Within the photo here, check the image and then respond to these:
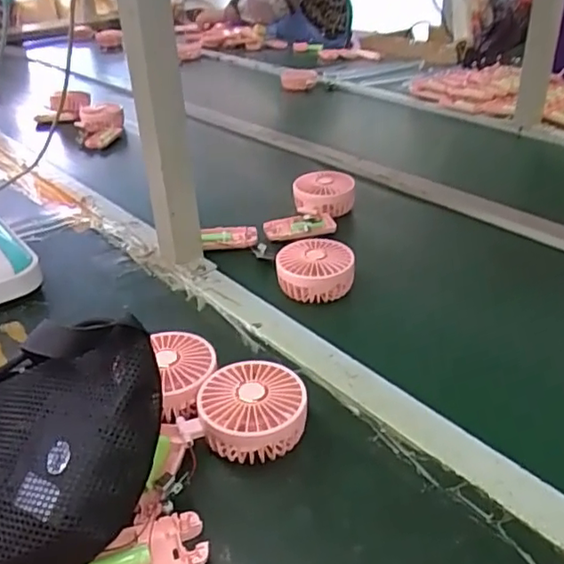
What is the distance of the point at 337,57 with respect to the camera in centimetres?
142.7

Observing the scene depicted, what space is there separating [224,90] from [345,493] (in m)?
1.272

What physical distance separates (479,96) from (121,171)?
666 mm

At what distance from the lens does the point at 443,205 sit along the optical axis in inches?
30.18

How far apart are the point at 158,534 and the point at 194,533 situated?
0.024 metres

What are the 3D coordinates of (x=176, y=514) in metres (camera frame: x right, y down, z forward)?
(-0.074, 0.164, 0.418)

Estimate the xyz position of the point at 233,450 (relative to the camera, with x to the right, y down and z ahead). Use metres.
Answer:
(-0.038, 0.132, 0.466)

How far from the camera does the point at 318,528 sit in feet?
1.365

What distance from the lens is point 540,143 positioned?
1005 mm

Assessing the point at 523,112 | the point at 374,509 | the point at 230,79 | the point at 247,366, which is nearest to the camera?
the point at 374,509

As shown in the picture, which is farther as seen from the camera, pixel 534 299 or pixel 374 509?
pixel 534 299

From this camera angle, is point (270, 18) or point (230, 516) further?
point (270, 18)

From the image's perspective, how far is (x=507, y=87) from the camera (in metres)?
1.072

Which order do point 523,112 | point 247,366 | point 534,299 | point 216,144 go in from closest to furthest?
point 247,366 → point 534,299 → point 523,112 → point 216,144

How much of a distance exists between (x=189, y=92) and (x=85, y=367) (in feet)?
4.514

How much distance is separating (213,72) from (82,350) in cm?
128.2

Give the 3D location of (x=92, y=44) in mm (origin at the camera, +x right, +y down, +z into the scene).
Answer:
(-615, -770, 1922)

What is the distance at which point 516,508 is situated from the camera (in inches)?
16.39

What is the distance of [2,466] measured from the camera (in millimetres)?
389

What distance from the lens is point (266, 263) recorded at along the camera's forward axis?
2.338 ft

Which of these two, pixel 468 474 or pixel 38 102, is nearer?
pixel 468 474

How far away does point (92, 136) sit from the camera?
3.670 feet

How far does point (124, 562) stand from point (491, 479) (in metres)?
0.265
